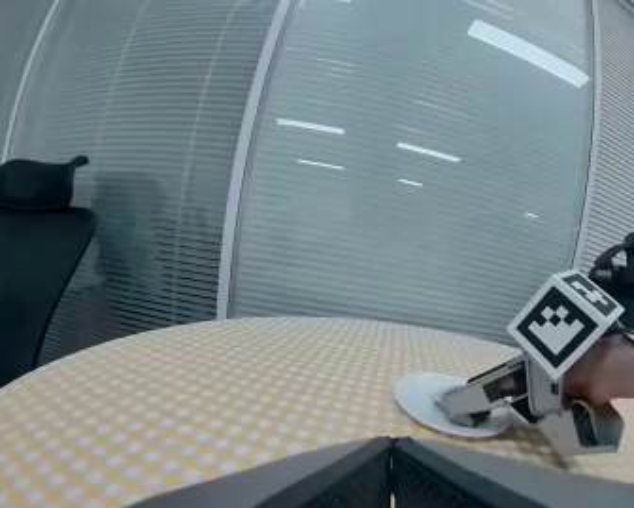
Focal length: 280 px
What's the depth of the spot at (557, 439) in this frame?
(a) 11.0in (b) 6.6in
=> (b)
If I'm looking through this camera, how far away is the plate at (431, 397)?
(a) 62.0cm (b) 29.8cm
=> (b)
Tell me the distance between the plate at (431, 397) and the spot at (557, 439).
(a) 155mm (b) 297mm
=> (a)
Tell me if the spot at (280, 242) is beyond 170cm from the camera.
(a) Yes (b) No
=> (b)
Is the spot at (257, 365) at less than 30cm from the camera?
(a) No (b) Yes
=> (a)
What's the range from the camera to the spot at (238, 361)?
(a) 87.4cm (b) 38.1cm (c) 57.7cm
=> (b)
